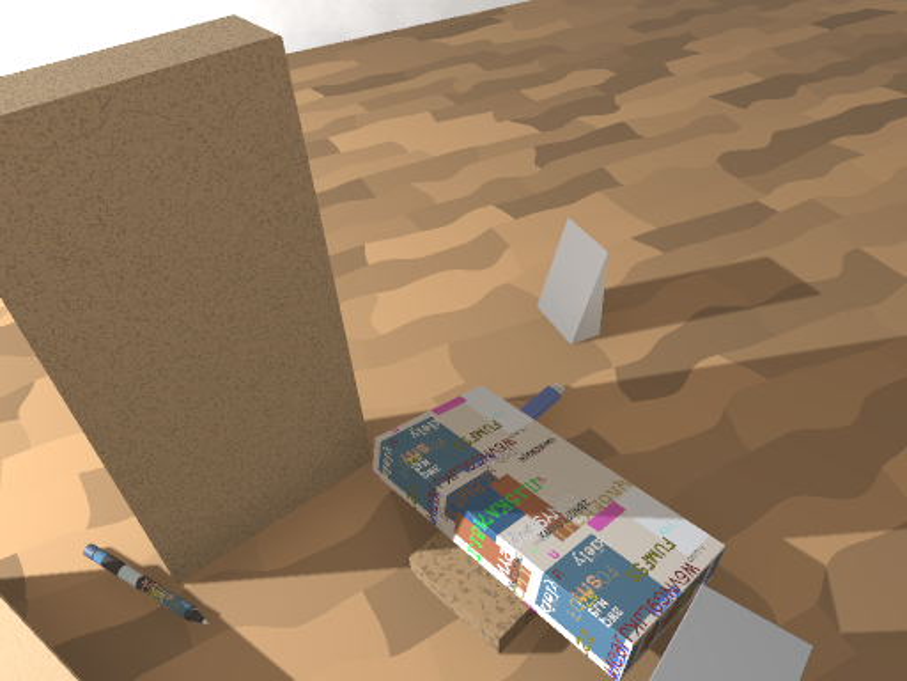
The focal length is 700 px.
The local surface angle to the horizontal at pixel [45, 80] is 0 degrees.
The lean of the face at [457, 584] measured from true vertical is 89 degrees.
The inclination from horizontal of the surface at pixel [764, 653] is 0 degrees.
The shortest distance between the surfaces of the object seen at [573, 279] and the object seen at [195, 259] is 6 inches.
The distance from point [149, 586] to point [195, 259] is 7 inches.
